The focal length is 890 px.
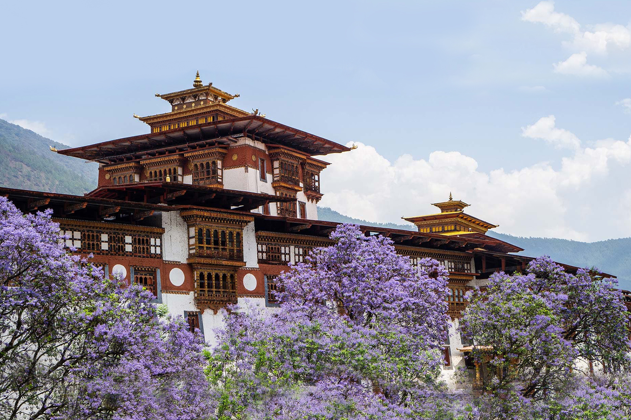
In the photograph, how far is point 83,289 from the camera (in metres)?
31.0

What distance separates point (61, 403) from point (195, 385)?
6.44 m

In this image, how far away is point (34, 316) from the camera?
2986cm

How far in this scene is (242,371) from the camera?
37.2 meters

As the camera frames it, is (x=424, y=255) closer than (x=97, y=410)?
No

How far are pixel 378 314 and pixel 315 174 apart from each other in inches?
1333

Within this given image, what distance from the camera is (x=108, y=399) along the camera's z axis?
31.9m

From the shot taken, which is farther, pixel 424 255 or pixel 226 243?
pixel 424 255

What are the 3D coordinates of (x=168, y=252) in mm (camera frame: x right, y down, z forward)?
(-7879, 2276, 47392)

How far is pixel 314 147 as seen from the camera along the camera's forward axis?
244ft

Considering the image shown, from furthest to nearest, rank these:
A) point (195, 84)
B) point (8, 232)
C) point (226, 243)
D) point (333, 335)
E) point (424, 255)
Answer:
point (195, 84), point (424, 255), point (226, 243), point (333, 335), point (8, 232)

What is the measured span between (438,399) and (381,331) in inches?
168

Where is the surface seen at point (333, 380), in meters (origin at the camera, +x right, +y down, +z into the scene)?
(0.76, 7.27, 37.69)

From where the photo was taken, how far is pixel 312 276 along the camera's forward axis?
46629 millimetres

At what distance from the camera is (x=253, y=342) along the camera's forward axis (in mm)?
37979

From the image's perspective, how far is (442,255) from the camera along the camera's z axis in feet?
216

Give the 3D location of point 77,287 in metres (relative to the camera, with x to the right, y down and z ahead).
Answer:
(-8.18, 2.65, 30.44)

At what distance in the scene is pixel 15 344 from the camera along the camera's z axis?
29.8 meters

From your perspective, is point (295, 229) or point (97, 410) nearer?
point (97, 410)

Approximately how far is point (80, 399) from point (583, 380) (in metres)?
28.4

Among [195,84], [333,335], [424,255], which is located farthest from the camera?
[195,84]

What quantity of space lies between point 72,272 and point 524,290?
2648cm

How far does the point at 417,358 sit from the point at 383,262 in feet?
24.5
